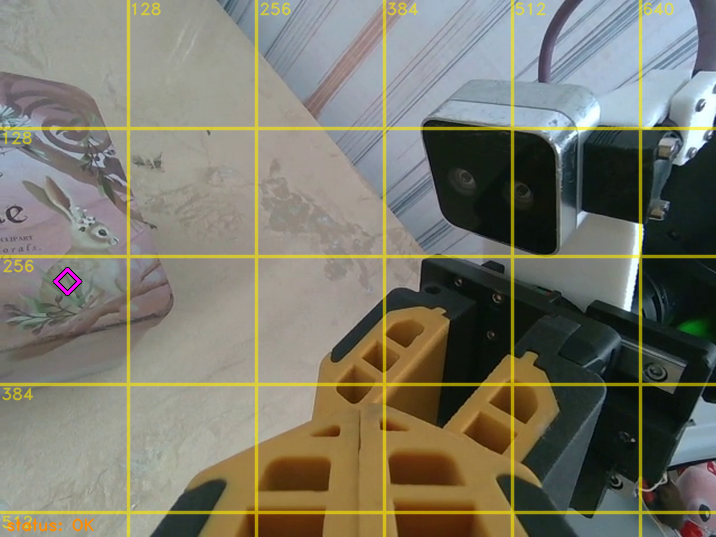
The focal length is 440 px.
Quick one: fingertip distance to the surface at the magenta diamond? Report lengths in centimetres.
20.2 cm
